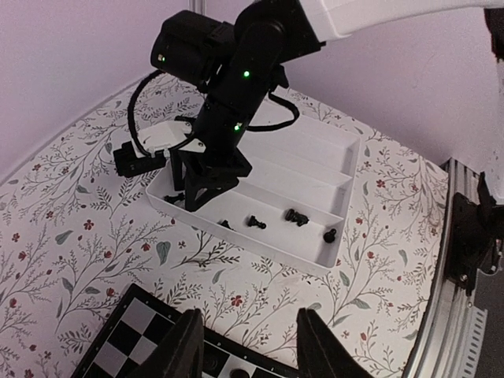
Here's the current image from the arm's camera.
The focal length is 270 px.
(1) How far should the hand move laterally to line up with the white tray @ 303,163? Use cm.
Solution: 8.4 centimetres right
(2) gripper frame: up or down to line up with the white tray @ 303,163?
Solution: down
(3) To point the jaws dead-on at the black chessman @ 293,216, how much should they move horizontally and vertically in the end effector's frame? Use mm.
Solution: 59 millimetres right, then 111 millimetres down
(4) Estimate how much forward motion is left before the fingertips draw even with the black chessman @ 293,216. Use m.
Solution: 0.251 metres
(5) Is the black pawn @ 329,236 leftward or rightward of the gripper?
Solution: right
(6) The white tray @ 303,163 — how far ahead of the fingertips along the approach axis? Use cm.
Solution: 33.5 centimetres
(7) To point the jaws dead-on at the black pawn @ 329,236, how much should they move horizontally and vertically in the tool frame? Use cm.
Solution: 10.8 centimetres right, then 12.9 centimetres down
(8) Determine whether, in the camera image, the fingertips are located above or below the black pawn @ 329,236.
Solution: below
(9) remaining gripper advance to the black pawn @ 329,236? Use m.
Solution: 0.227 metres
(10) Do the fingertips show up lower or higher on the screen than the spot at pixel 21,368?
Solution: higher
